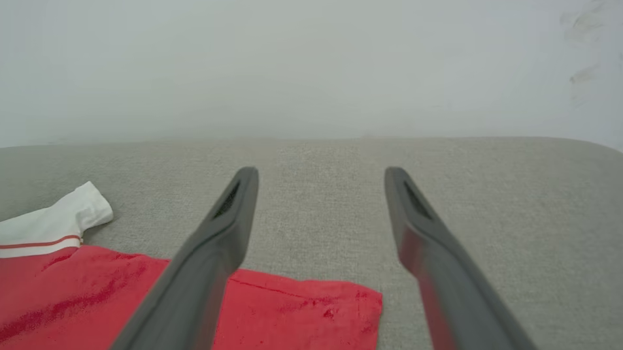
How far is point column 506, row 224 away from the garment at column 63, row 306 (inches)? ~14.7 inches.
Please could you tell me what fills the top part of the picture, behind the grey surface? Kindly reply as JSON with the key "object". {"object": "pale wall"}
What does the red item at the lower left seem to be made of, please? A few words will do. Soft fabric
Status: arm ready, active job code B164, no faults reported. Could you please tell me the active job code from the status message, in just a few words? B164
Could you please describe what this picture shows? Two dark gripper fingers reach over a speckled grey surface where a red cloth item with a white, red-striped part lies at the lower left, with a pale wall behind.
